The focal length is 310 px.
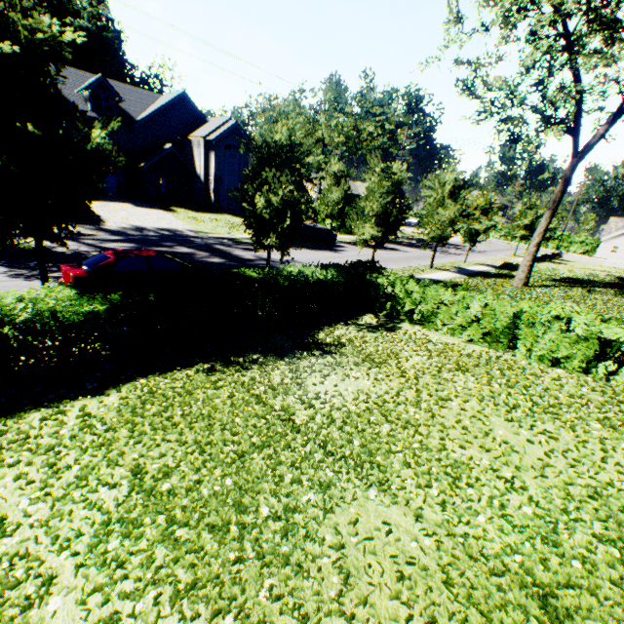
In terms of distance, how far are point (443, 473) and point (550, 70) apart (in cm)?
2112

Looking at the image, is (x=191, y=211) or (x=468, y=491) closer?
(x=468, y=491)

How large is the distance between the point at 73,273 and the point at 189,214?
2402 centimetres

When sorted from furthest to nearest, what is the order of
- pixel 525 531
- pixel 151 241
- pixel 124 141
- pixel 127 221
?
pixel 124 141 > pixel 127 221 > pixel 151 241 > pixel 525 531

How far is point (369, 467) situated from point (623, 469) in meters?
3.61

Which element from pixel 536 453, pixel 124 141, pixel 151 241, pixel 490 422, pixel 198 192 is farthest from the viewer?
pixel 198 192

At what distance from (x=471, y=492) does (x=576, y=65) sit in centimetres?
1978

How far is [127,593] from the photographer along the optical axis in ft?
9.23

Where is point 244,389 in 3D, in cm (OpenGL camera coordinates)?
(-138, -158, -637)

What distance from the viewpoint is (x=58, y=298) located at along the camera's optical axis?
19.7ft

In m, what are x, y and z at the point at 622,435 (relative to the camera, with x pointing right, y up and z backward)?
(5.47, -2.17, -5.49)

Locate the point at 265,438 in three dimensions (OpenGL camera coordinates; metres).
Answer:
(-0.73, -1.99, -4.91)

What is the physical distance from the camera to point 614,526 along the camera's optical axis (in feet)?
10.8

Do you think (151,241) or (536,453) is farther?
(151,241)

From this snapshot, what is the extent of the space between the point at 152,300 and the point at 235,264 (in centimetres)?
1054

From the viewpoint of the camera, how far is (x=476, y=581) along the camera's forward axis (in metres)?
2.91

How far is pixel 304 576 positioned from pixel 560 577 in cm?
240

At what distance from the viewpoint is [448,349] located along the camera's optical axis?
8820 millimetres

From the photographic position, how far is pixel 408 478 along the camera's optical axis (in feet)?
13.7

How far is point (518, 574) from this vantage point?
2955 mm

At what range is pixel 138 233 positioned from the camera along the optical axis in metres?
21.6

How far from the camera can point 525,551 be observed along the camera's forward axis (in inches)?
126

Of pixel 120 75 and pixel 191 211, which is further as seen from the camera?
pixel 120 75
